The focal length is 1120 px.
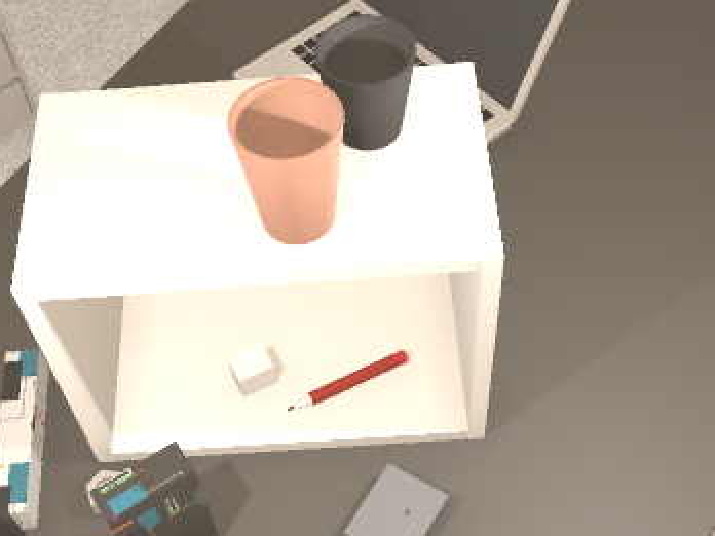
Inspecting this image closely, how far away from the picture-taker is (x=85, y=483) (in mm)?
1122

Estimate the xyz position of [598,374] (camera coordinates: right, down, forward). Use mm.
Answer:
(252, 113, 1175)

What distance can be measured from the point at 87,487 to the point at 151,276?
311mm

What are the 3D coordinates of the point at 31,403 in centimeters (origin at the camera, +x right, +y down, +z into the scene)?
(-33.5, 14.0, 113.4)

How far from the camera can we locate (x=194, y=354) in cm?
119.1

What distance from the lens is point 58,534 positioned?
109.0 cm

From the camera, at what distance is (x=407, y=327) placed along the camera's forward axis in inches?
47.25

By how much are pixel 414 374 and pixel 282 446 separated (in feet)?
0.513

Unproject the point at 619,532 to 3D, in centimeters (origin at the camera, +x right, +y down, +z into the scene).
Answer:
(25.0, 25.4, 106.9)

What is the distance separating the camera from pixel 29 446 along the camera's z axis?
1104 millimetres

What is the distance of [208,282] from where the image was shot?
89.8 centimetres

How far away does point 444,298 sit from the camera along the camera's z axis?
4.005 ft

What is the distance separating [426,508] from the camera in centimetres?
106.3

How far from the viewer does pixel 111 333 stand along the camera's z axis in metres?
1.168
